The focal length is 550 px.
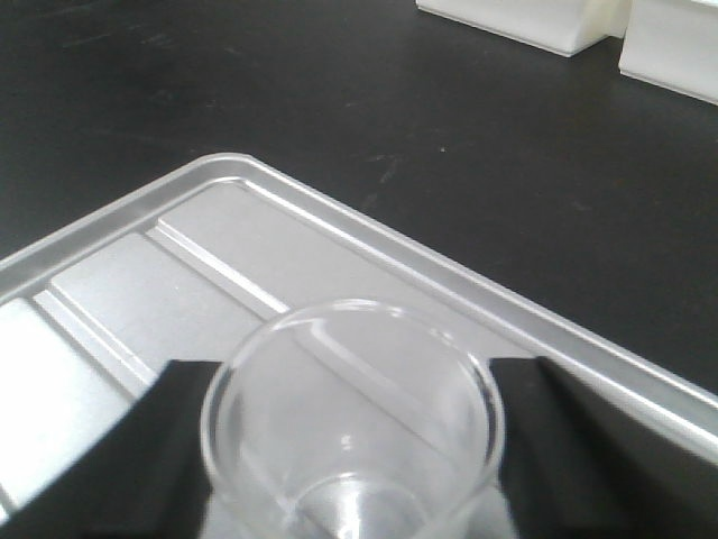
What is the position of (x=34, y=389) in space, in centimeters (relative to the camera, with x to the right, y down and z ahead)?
(-8.9, 3.8, 15.3)

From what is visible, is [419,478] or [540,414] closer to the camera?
[540,414]

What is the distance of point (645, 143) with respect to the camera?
26.9 centimetres

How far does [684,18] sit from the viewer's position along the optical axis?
0.862 feet

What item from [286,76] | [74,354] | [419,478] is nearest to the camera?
[419,478]

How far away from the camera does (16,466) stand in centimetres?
13.7

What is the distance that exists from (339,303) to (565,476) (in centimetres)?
6.5

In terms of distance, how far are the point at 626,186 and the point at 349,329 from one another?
6.98 inches

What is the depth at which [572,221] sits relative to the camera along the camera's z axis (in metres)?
0.222

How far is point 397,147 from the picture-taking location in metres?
0.260

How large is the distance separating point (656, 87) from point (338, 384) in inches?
11.22

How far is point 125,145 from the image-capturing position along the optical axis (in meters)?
0.257

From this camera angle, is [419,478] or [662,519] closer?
[662,519]

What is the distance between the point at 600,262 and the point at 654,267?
19 millimetres

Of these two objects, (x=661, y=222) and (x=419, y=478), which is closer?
(x=419, y=478)

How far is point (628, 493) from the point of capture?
2.76 inches

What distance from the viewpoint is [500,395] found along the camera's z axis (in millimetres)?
96

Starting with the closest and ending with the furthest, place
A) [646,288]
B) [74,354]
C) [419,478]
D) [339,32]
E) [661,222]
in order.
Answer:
[419,478], [74,354], [646,288], [661,222], [339,32]

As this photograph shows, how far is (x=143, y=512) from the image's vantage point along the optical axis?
0.223 ft

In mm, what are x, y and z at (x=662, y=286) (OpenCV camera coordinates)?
(106, 12, 196)

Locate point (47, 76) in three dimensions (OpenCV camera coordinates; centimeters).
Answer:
(-17.2, -9.7, 31.0)

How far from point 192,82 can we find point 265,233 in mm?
147
